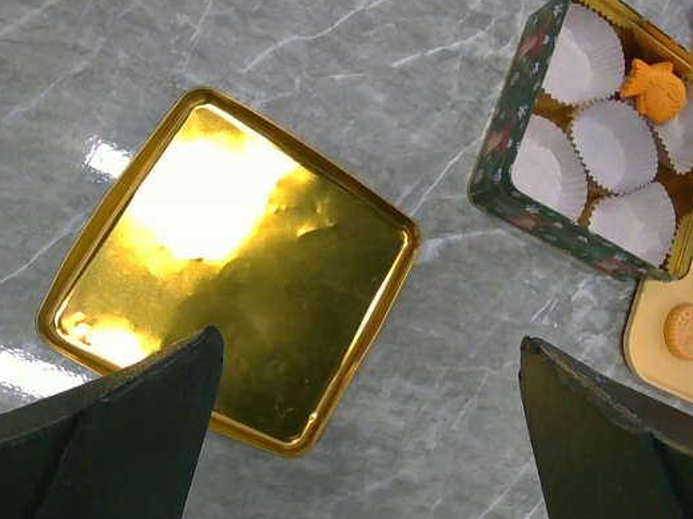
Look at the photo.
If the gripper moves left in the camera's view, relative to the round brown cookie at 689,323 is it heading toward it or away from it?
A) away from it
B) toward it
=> A
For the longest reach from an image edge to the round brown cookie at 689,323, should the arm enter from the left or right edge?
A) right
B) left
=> B
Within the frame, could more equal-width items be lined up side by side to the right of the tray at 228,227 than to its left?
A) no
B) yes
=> B
